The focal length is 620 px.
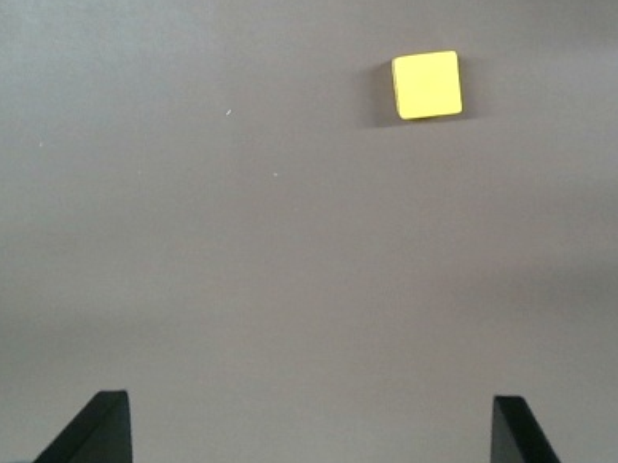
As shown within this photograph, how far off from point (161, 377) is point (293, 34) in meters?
0.35

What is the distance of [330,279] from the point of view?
57.7cm

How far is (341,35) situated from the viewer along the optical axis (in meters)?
0.52

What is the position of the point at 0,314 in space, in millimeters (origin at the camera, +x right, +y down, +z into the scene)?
(-294, 78, 619)

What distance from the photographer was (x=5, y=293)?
24.14 inches

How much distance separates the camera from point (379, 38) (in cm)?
51.7

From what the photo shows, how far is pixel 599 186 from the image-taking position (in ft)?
1.74

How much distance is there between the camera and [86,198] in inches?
22.83

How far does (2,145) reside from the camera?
1.886 ft

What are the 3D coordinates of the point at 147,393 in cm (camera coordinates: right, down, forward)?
(-15.6, 15.7, 62.7)

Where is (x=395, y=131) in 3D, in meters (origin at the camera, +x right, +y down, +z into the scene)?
(0.077, -0.089, 0.536)

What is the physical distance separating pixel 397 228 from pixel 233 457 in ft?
0.94

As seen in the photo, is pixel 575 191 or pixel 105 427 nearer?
pixel 105 427

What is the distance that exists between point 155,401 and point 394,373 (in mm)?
235

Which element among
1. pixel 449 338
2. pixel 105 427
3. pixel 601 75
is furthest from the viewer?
pixel 449 338

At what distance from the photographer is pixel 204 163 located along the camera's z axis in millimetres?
561

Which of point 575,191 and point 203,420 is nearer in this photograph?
point 575,191

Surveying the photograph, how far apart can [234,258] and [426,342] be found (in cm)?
19.6

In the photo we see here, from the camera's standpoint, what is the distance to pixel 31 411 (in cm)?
64.4

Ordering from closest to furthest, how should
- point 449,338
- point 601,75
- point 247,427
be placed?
point 601,75, point 449,338, point 247,427

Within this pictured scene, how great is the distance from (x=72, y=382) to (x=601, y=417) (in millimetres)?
515

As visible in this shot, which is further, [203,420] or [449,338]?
[203,420]

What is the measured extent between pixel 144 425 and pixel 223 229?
0.22m
